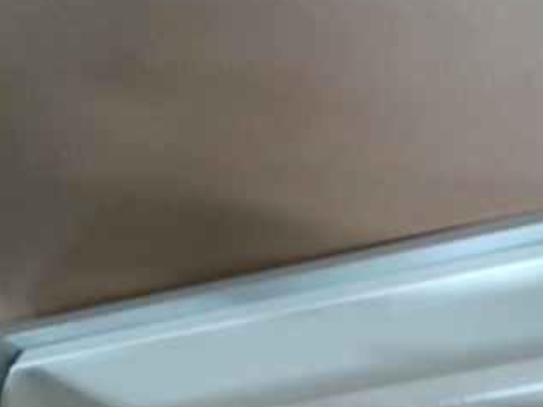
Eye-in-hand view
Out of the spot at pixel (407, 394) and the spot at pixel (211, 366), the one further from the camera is the spot at pixel (211, 366).
